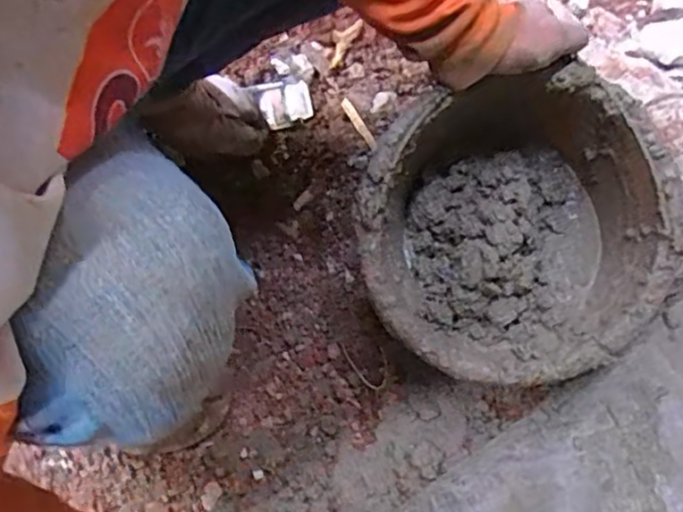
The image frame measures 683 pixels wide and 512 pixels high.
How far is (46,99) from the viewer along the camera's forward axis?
0.219 m

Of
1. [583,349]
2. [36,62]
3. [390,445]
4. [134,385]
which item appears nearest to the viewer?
[36,62]

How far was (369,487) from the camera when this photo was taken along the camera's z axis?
1.865 feet

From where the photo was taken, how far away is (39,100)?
21.7 centimetres

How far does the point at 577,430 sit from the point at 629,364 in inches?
3.22

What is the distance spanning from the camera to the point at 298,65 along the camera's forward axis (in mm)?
794

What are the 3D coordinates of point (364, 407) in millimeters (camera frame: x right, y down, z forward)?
(22, 146, 604)

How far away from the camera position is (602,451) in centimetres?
55.6

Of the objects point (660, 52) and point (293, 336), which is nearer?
point (293, 336)

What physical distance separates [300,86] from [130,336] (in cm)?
60.2

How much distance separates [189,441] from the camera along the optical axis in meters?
0.592

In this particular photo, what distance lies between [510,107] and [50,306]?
0.480m

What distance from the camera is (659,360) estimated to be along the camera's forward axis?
58.7cm

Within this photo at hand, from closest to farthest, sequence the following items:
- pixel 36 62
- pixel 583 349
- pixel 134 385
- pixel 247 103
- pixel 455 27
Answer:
pixel 36 62
pixel 134 385
pixel 455 27
pixel 583 349
pixel 247 103

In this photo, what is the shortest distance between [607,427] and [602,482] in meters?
0.048

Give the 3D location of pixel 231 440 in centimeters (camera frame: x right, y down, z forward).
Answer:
(-10.4, 17.5, 59.4)

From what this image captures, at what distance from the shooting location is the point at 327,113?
2.543 feet

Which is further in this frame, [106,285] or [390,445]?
[390,445]

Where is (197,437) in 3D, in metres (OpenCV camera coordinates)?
(-0.137, 0.172, 0.594)

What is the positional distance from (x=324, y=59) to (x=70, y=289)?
64.5 centimetres

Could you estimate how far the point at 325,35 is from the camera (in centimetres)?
81.5

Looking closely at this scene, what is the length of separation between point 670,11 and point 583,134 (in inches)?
15.99

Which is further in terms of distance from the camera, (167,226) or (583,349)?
(583,349)
